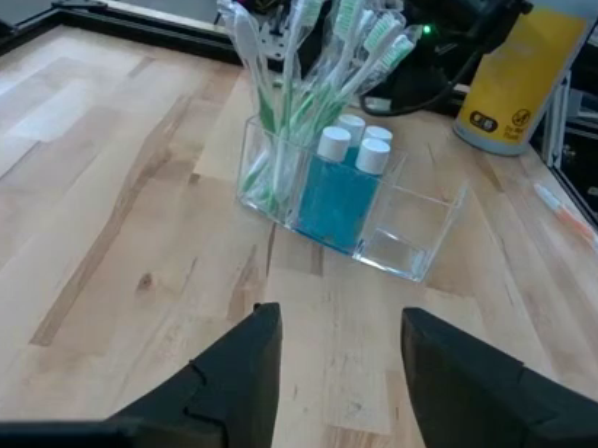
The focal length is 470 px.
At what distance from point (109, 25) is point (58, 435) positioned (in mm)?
660

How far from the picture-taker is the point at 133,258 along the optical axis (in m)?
0.299

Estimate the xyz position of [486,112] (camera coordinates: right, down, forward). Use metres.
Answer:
(0.232, -0.137, 0.587)

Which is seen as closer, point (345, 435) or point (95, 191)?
point (345, 435)

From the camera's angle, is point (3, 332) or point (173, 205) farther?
point (173, 205)

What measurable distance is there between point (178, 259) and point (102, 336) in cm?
7.0

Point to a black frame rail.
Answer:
[5,42]

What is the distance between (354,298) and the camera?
1.021 ft

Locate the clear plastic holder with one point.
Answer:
[405, 232]

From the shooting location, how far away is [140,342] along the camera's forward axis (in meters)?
0.256

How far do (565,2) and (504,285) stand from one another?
35.4 centimetres

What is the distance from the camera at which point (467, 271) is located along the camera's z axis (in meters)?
0.354

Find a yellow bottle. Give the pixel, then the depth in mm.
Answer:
[528,66], 546 mm

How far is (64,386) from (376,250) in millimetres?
220

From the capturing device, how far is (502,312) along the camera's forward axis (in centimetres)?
32.9

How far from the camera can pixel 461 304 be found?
326mm

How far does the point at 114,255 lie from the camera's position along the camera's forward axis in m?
0.297

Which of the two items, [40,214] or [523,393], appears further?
[40,214]

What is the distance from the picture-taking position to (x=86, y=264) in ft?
0.944

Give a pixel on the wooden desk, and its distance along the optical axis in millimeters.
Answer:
(21, 195), 319 millimeters

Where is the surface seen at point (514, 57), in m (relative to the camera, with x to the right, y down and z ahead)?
(0.249, -0.192, 0.549)
